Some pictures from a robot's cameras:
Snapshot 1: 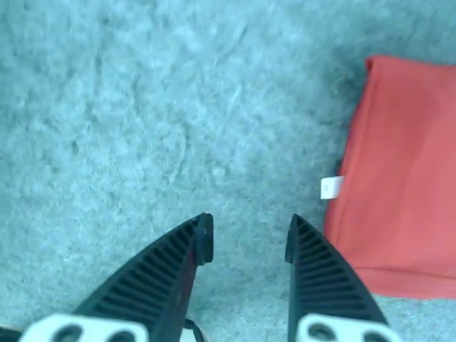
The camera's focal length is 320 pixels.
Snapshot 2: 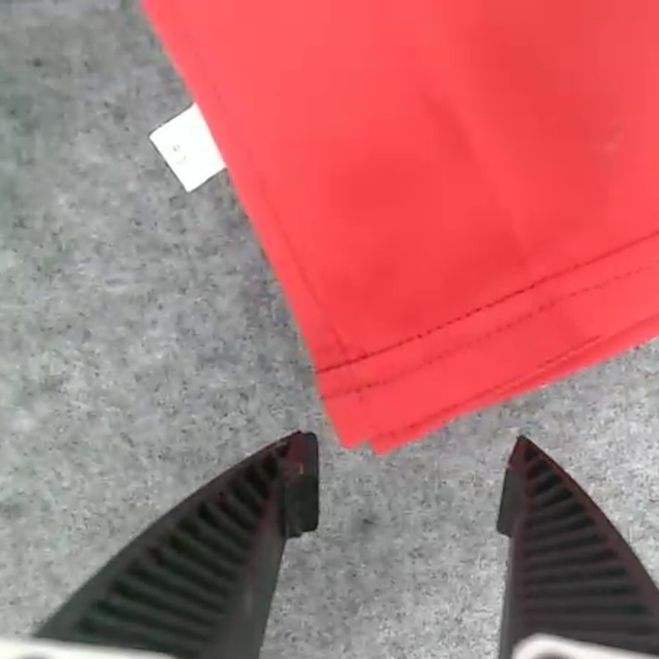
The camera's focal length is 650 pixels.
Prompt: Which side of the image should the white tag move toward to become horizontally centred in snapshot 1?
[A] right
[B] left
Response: B

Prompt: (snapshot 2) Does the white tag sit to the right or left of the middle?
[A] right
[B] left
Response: B

